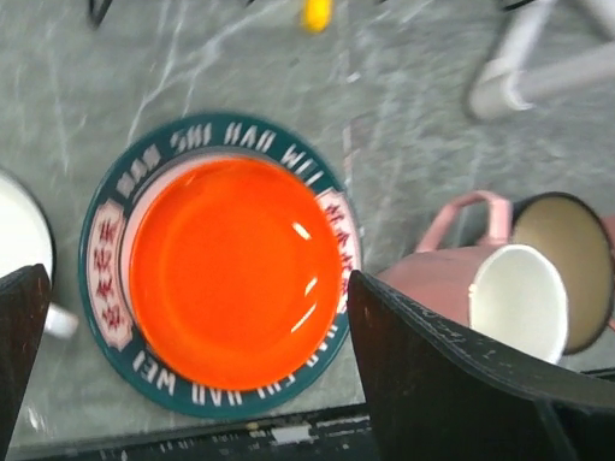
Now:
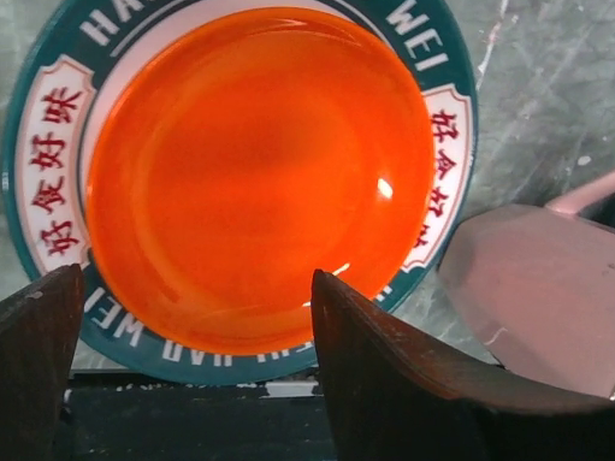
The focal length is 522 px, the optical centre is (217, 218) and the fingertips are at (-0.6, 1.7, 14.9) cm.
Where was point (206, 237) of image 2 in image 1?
[206, 308]
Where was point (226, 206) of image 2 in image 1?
[216, 285]
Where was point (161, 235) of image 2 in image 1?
[177, 309]
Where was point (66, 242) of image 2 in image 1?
[117, 318]
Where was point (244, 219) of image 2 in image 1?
[228, 293]
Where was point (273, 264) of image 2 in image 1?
[254, 322]
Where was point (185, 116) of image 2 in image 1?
[180, 229]
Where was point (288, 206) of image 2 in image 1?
[254, 281]
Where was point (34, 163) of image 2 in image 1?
[95, 268]
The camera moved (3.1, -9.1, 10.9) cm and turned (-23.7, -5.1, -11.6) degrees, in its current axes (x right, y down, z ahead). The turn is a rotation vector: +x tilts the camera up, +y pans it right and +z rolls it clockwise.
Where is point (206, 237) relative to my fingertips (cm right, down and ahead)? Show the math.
Same point in image 1: (206, 308)
Lens distortion: small
Corrected for the turn = (206, 308) rotated by (23.7, 5.1, 11.6) degrees = (257, 91)
Disparity in y = 91 - 237 = -146 px
Pixels from centre = 91 - 218 = -127 px
Depth = (focal length * move down - pixels from centre * move ahead) / disparity = (522 * (-9.1) - (-127) * 10.9) / (-146) = (-4750.2 - (-1384.3)) / (-146) = -3365.9 / (-146) = 23.1 cm
Right of the camera = (x - centre x) * depth / focal length = (206 - 217) * 23.1 / 522 = -0.5 cm
Down from the camera = (y - centre y) * depth / focal length = (237 - 218) * 23.1 / 522 = 0.8 cm
From the fingertips = (right, down, depth) - fingertips = (-0.5, 0.8, 23.1) - (-0.6, 1.7, 14.9) = (0.1, -0.9, 8.2) cm
Between the fingers? no
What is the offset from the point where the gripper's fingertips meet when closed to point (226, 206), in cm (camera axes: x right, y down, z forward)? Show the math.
Same point in image 1: (216, 285)
Lens distortion: small
Corrected for the turn = (216, 285) rotated by (23.7, 5.1, 11.6) degrees = (272, 69)
Disparity in y = 69 - 206 = -137 px
Pixels from centre = 69 - 218 = -149 px
Depth = (focal length * move down - pixels from centre * move ahead) / disparity = (522 * (-9.1) - (-149) * 10.9) / (-137) = (-4750.2 - (-1624.1)) / (-137) = -3126.1 / (-137) = 22.8 cm
Right of the camera = (x - centre x) * depth / focal length = (226 - 217) * 22.8 / 522 = 0.4 cm
Down from the camera = (y - centre y) * depth / focal length = (206 - 218) * 22.8 / 522 = -0.5 cm
From the fingertips = (right, down, depth) - fingertips = (0.4, -0.5, 22.8) - (-0.6, 1.7, 14.9) = (1.0, -2.2, 7.9) cm
Between the fingers? no
